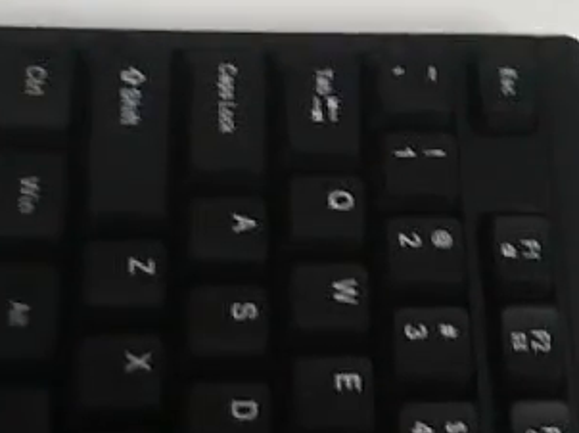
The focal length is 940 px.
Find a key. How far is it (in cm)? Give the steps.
Position in the image: (225, 79)
Opposite edges: (190, 119), (265, 119)
Apparent span = 265 - 190 = 75 px
Real span ≈ 1.5 cm
Distance from the camera = focal length · real span / apparent span = 940 · 1.5 / 75 = 18.8 cm
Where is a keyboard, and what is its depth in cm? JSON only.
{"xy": [200, 280], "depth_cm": 17.8}
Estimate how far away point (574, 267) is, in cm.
18.6
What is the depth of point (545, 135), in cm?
19.6
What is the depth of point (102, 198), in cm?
17.9
